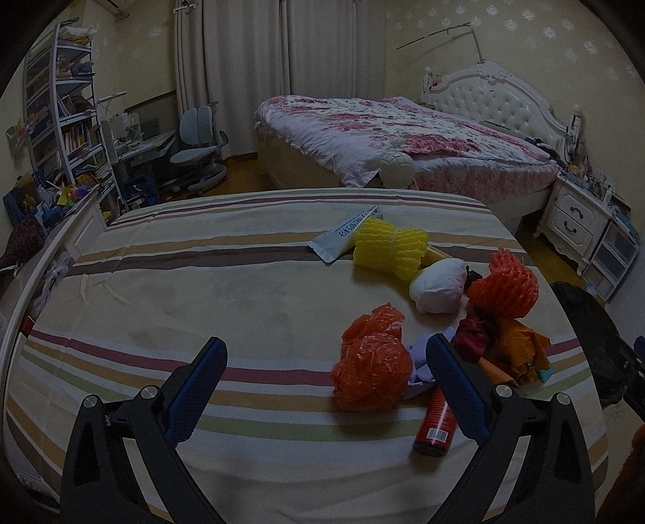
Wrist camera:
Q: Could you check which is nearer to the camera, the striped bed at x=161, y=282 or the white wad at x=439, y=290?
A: white wad
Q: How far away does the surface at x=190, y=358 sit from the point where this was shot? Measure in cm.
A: 17.2
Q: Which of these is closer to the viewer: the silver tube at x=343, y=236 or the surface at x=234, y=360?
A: surface at x=234, y=360
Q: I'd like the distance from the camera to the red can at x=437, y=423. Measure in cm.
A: 11.8
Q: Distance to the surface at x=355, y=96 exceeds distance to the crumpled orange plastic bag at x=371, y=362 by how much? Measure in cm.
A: 235.2
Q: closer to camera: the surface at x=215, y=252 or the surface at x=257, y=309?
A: surface at x=257, y=309
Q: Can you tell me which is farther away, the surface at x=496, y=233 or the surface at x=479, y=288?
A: surface at x=496, y=233
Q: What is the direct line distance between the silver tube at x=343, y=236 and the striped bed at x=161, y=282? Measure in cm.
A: 21.6
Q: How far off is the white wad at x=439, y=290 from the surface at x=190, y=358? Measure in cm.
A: 21.1
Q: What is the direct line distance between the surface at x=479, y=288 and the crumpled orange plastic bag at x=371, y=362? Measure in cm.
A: 10.8
